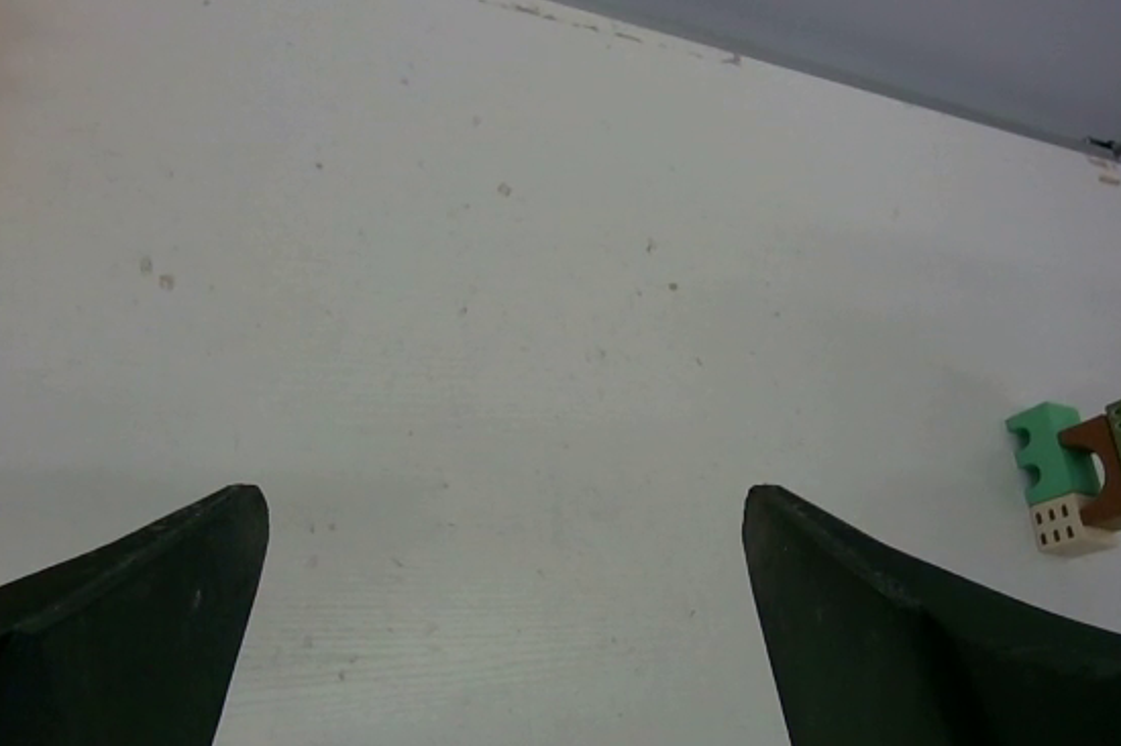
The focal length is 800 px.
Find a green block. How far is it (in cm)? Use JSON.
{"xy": [1054, 469], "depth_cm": 48.7}
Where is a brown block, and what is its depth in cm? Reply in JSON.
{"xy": [1109, 510], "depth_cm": 46.0}
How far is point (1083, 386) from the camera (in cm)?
57.2
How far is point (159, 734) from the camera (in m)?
0.107
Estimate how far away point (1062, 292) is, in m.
0.612
